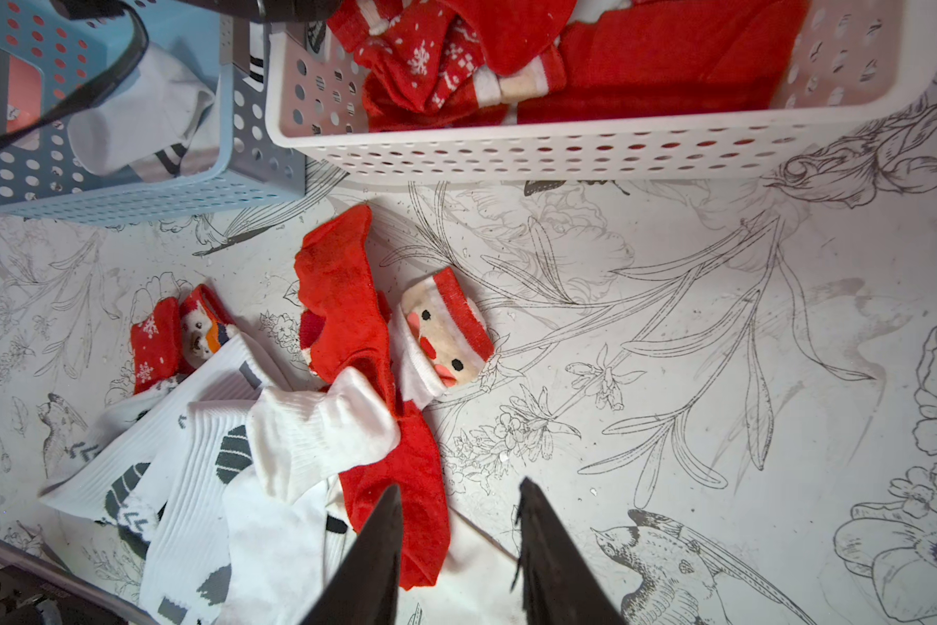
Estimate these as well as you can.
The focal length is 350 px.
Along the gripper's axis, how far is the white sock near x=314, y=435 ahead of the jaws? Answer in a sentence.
Along where the gripper points, the separation between its tips and the white sock near x=314, y=435 is 0.117 m.
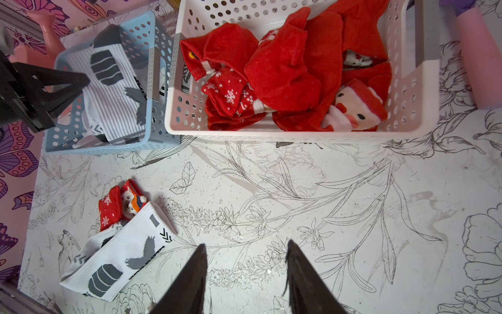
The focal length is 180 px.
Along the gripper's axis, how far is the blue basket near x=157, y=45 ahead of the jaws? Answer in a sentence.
Along where the gripper points, the separation between its tips and the blue basket near x=157, y=45 is 0.261 m.
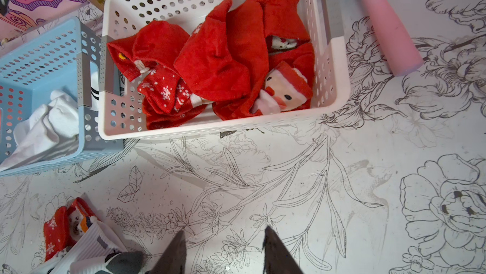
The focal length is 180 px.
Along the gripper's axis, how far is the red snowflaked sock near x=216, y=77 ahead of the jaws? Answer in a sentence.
Along where the gripper points, the separation between its tips and the red snowflaked sock near x=216, y=77 is 0.146 m.
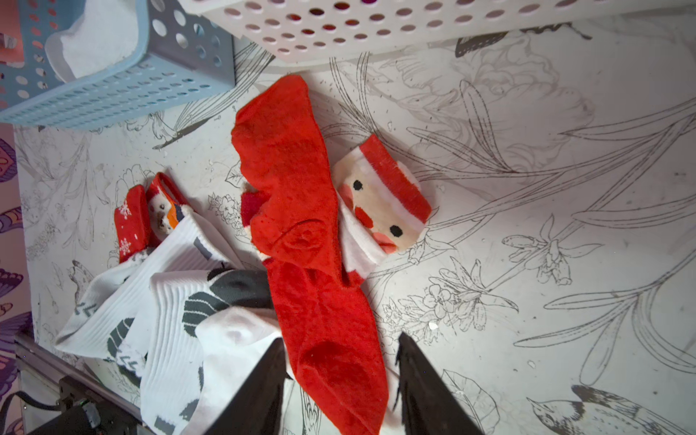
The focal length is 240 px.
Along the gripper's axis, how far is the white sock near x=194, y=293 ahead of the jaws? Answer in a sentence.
Along where the gripper points, the separation between its tips and the white sock near x=194, y=293 is 0.106 m.
